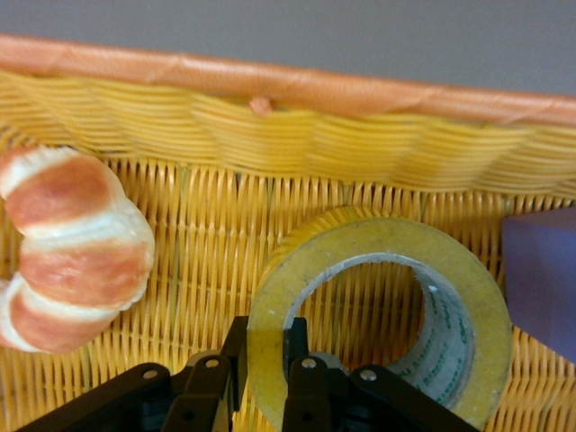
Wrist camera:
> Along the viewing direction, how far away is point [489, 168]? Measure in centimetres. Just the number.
16.3
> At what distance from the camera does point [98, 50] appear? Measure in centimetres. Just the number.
12.3
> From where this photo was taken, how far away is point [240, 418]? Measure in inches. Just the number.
8.0
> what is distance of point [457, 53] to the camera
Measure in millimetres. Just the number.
184
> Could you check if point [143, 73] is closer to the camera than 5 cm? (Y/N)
N
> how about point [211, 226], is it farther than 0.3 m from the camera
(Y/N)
N
